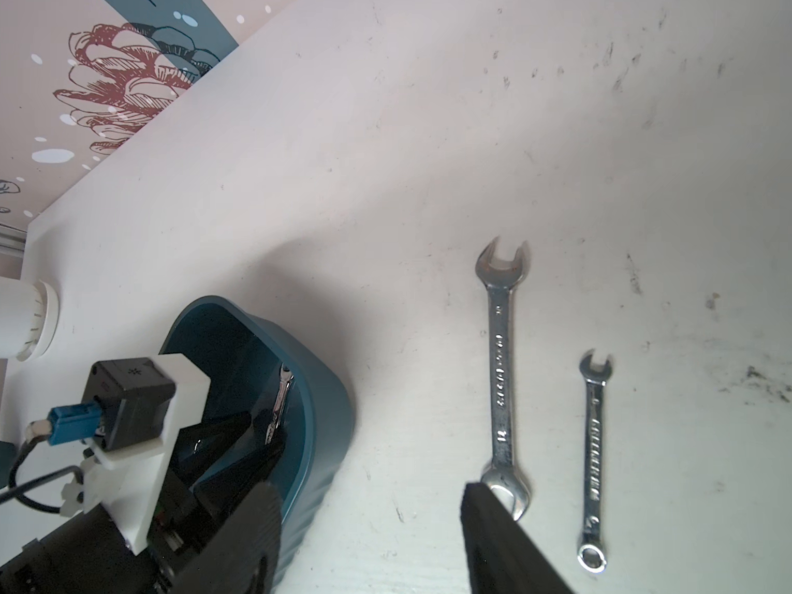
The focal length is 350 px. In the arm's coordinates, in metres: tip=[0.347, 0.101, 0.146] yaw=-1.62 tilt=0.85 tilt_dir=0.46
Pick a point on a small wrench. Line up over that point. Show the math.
Small wrench: pixel (591, 555)
Going straight down, the gripper lands at: (478, 444)
Error right in the picture ~ 0.052 m
Error up in the picture ~ -0.046 m
Picture right, in the arm's axes = (cos(yaw), sin(yaw)) = (cos(-1.62), sin(-1.62)) = (-0.049, -0.999)
Picture up, in the arm's axes = (-sin(yaw), cos(yaw)) = (0.999, -0.049)
Move = error right * picture right + error up * picture up = 0.052 * (-0.049, -0.999) + (-0.046) * (0.999, -0.049) = (-0.049, -0.050) m
Target = tip + move = (0.347, 0.101) + (-0.049, -0.050) = (0.298, 0.051) m
Length of the move = sqrt((-0.049)**2 + (-0.050)**2) = 0.070 m
Lined up before the move (within 0.02 m)? 0.070 >= 0.02, so no
